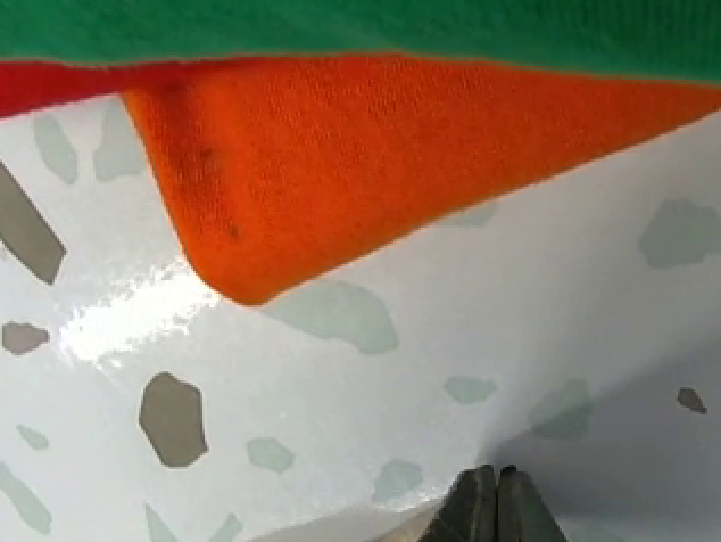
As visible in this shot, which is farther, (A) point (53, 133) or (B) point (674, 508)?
(A) point (53, 133)

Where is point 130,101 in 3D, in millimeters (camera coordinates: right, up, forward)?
(-31, 23, 132)

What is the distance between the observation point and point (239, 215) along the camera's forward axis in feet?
0.42

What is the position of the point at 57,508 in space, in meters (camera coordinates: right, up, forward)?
(-0.061, -0.048, 0.187)

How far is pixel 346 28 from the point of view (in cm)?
6.8

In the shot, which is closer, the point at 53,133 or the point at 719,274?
the point at 719,274

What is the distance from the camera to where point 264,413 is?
16.2cm

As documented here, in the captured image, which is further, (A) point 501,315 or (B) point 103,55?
(A) point 501,315

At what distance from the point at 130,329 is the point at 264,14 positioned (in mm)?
109

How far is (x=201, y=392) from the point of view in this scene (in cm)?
16.6

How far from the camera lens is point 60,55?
0.268 ft

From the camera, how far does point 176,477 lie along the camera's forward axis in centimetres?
17.3

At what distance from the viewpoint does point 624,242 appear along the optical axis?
12.9cm

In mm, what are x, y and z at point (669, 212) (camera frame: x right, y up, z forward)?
(44, 9, 126)

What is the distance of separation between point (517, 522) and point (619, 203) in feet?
0.16

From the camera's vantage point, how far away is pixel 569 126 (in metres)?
0.11

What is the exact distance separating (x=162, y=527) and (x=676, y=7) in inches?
5.92

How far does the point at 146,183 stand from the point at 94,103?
0.01 m

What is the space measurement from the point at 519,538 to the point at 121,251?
91 mm

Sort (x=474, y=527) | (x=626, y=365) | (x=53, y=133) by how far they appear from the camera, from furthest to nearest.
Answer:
(x=53, y=133) → (x=626, y=365) → (x=474, y=527)

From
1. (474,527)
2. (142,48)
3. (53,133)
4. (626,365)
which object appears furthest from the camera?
(53,133)

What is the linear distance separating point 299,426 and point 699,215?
0.08 m

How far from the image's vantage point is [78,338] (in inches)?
6.82
